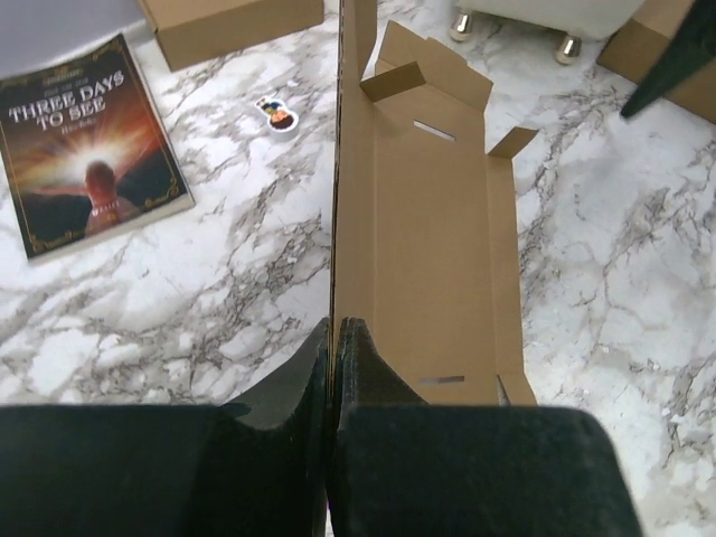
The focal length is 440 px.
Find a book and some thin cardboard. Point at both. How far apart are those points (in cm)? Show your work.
Book: pixel (93, 170), depth ≈ 40.2 cm
Thin cardboard: pixel (195, 30), depth ≈ 43.5 cm
Offset across the image ≈ 16.9 cm
Depth offset = 43.5 - 40.2 = 3.3 cm
Straight-line distance = sqrt(offset across the image^2 + depth offset^2) = sqrt(16.9^2 + 3.3^2) = 17.2 cm
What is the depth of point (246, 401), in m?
0.080
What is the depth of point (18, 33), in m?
0.427
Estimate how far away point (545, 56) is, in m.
0.510
